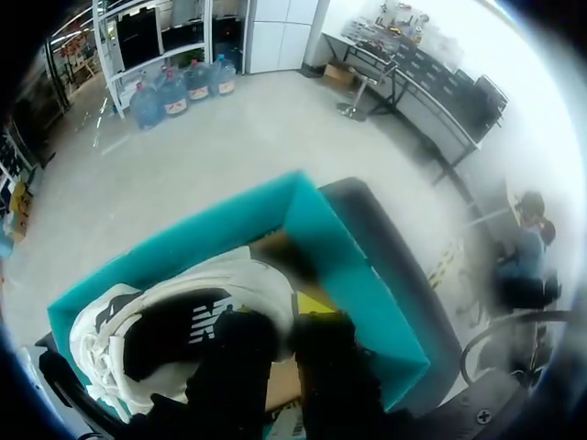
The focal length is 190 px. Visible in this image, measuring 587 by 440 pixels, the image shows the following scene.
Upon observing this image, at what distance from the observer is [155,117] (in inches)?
52.47

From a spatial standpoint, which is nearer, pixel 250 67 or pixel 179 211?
pixel 179 211

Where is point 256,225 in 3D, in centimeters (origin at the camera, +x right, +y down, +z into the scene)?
(-4.3, 0.4, 26.6)

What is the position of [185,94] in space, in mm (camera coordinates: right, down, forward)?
(-990, -1241, 1391)

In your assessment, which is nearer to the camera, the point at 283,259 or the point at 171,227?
the point at 171,227

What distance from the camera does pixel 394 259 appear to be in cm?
35.6

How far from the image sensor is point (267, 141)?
4.901ft

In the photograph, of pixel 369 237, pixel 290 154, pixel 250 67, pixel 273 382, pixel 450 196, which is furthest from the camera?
pixel 250 67

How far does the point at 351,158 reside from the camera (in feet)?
5.18

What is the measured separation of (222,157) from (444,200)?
2.27m

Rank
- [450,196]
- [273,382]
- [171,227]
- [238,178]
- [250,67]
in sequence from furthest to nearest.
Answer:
[250,67] > [450,196] > [238,178] > [273,382] > [171,227]

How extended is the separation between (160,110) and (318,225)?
1.98 meters

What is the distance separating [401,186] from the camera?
155.5cm

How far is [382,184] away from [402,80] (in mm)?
1704

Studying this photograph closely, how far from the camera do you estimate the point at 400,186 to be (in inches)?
60.98

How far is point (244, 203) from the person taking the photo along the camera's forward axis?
0.20 metres

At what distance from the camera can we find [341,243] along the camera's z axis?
0.670 feet

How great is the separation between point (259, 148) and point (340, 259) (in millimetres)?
1408

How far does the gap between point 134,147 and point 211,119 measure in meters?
0.80

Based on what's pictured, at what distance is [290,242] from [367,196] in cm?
21.5

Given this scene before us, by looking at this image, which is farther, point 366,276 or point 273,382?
point 273,382

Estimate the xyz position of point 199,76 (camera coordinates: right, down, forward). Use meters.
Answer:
(-0.870, -1.442, 1.363)

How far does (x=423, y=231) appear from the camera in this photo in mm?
1397
